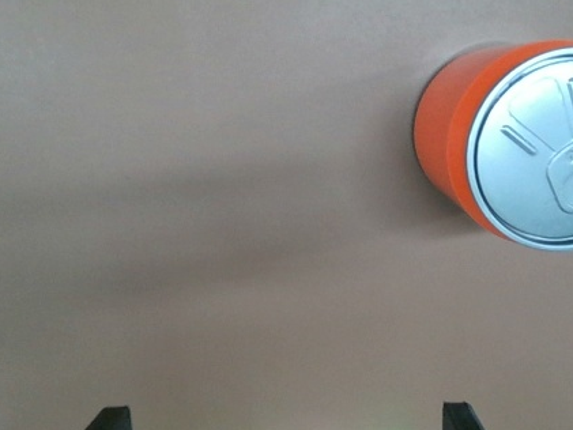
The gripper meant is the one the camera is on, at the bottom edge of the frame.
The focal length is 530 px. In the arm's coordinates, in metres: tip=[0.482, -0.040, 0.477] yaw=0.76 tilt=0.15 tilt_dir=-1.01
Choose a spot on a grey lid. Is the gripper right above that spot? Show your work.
Grey lid: pixel (569, 142)
Where the gripper would land: (321, 165)
Gap right in the picture ≈ 0.202 m
Gap up in the picture ≈ 0.050 m
Picture right, in the arm's axes = (cos(yaw), sin(yaw)) = (cos(0.76), sin(0.76)) = (0.725, 0.689)
Picture up, in the arm's axes = (-sin(yaw), cos(yaw)) = (-0.689, 0.725)
Move = gap right * picture right + gap up * picture up = 0.202 * (0.725, 0.689) + 0.050 * (-0.689, 0.725) = (0.112, 0.175) m
New position = tip + move = (0.482, -0.040) + (0.112, 0.175) = (0.594, 0.135) m
Length of the move = sqrt(0.112^2 + 0.175^2) = 0.208 m
Lined up (within 0.02 m)? 0.208 >= 0.02, so no
